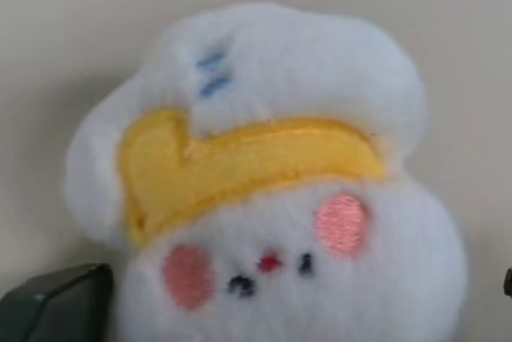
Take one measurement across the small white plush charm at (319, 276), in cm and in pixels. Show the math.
Real size ~ 5.5 cm
Edges: (117, 328), (462, 240)
Size in the image = sqrt((462 - 117)**2 + (328 - 240)**2) = 356 px
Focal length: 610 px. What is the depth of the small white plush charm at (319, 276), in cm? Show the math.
Distance = focal length * real size / size in the image = 610 * 5.5 / 356 = 9.4 cm
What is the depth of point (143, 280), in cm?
9.0
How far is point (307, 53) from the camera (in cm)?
9.5
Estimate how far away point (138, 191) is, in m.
0.094
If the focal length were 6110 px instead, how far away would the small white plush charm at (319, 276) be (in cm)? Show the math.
Distance = focal length * real size / size in the image = 6110 * 5.5 / 356 = 94.4 cm
